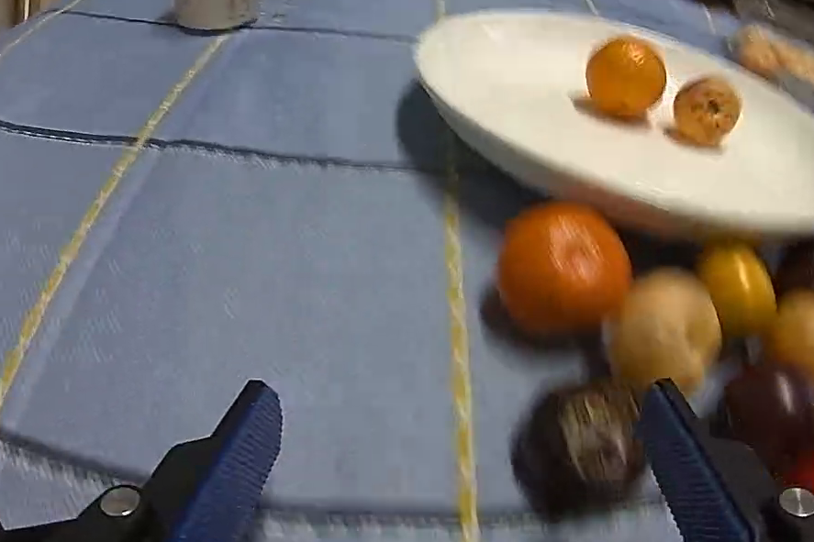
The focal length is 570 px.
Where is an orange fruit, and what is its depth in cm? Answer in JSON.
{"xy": [563, 273], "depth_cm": 18.3}
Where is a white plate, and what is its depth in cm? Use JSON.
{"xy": [503, 75], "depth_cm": 34.4}
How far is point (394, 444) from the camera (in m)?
0.16
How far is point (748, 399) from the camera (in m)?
0.16
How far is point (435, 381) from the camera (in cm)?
18.3
